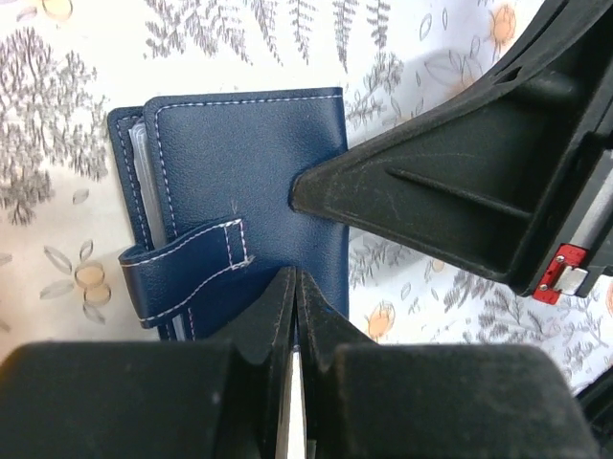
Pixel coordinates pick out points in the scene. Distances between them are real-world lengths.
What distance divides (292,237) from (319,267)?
1.9 centimetres

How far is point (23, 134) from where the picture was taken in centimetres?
12.0

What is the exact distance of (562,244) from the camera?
11.2 centimetres

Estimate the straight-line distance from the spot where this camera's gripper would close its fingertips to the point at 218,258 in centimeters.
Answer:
3.2

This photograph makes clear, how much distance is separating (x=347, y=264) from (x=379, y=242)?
0.025 meters

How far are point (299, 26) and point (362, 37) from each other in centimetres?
3.1

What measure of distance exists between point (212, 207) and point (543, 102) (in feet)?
0.374

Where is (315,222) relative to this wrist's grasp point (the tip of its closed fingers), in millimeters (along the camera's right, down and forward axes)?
(9, -22, 6)

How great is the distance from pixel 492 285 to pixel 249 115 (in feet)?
0.603

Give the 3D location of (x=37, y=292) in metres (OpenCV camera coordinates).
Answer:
(-0.091, 0.021, 0.129)

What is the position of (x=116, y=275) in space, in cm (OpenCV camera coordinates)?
(-6.8, 1.6, 13.9)

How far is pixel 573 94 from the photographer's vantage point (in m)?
0.112

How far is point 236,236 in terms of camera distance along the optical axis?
0.458 feet

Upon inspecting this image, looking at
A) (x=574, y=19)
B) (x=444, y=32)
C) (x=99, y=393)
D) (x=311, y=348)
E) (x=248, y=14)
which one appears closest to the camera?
(x=99, y=393)

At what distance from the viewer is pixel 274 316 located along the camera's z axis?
0.305ft

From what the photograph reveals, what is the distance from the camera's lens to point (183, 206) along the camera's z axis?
0.131 metres

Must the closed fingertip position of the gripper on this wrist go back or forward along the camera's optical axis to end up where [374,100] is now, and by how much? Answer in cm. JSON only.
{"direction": "forward", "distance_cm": 2.4}

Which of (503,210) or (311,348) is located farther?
(503,210)

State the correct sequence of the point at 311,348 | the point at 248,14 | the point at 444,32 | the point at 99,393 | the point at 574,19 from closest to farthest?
1. the point at 99,393
2. the point at 311,348
3. the point at 574,19
4. the point at 248,14
5. the point at 444,32

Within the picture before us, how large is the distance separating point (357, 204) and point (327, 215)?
0.012 metres

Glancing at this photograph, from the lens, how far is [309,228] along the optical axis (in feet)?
0.507

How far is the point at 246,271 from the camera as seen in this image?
144 millimetres

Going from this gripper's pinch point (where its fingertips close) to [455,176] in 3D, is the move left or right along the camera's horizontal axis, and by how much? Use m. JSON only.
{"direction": "right", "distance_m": 0.057}

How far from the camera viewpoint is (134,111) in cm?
13.0

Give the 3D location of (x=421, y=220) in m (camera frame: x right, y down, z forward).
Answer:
(0.045, -0.005, 0.139)

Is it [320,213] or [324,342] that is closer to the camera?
[324,342]

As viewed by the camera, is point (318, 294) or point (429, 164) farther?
point (429, 164)
